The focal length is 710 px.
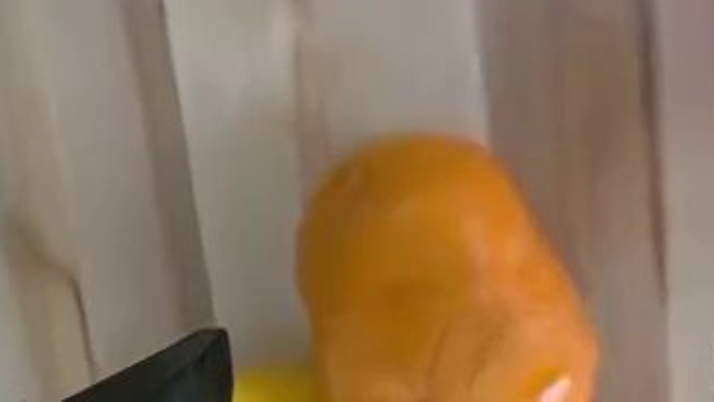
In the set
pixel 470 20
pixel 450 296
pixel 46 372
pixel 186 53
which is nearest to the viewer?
pixel 450 296

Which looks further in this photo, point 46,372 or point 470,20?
point 46,372

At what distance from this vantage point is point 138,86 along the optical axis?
0.212 meters

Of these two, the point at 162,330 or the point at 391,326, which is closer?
the point at 391,326

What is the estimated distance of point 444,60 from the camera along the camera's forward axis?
0.614 ft

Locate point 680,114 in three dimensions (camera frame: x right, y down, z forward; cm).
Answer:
(8.1, -2.2, 17.2)

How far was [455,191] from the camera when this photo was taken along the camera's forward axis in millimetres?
148

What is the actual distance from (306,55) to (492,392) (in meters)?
0.104

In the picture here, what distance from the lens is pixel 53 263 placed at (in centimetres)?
22.9

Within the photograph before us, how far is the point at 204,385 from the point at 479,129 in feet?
0.373

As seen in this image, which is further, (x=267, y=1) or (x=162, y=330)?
(x=162, y=330)

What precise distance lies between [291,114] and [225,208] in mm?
34

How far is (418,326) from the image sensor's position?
0.143 metres

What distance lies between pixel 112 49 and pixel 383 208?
0.108 metres

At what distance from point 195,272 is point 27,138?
0.215 ft

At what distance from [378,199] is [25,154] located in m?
0.130

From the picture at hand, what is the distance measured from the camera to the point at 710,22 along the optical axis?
16.8 cm

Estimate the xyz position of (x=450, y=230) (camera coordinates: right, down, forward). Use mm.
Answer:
(20, 6, 145)

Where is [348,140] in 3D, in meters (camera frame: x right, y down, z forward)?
(-0.002, -0.016, 0.197)

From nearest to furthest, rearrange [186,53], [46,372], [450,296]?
[450,296], [186,53], [46,372]

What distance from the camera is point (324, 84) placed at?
197mm

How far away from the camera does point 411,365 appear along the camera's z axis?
0.469ft

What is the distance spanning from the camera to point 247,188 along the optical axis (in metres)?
0.208
